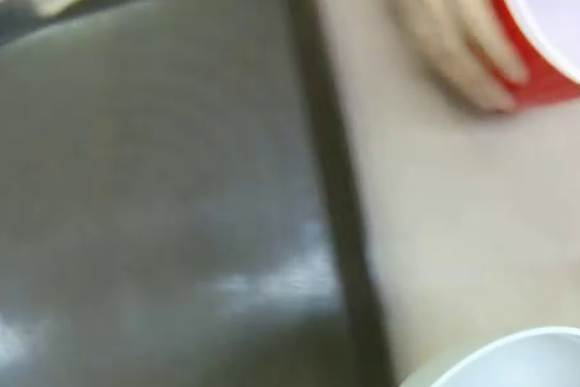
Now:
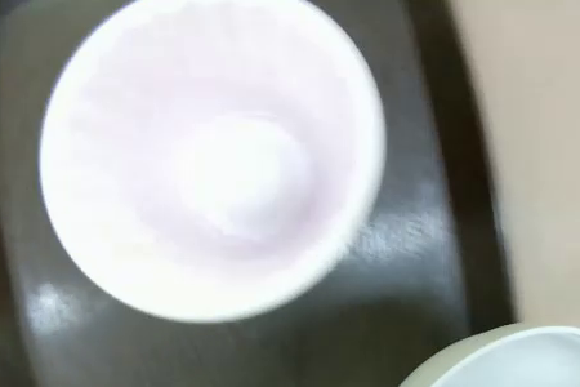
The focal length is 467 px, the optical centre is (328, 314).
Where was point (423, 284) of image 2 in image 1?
[310, 310]
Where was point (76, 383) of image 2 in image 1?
out of view
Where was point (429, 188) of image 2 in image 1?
[314, 226]
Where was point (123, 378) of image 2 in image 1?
out of view
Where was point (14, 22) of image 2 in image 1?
out of view
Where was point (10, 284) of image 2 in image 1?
out of view
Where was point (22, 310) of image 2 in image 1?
out of view
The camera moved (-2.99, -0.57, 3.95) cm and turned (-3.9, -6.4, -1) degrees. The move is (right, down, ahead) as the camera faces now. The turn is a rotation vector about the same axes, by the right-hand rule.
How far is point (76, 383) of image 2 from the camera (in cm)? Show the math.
Match in image 1: out of view, so can't triangulate
Estimated depth ≈ 23.0 cm
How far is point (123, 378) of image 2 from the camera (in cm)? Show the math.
Match in image 1: out of view, so can't triangulate
Estimated depth ≈ 23.4 cm
